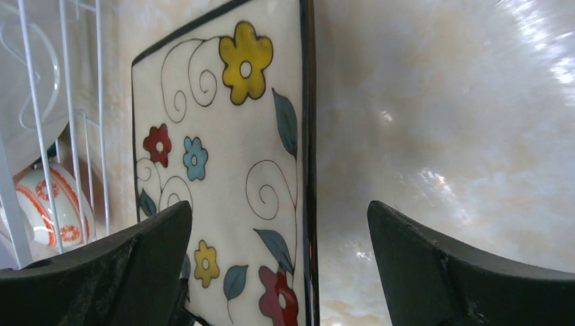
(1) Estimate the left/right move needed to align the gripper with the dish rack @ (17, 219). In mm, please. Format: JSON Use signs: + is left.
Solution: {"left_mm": 225}
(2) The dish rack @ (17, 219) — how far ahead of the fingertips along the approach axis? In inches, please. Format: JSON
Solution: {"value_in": 1.7}
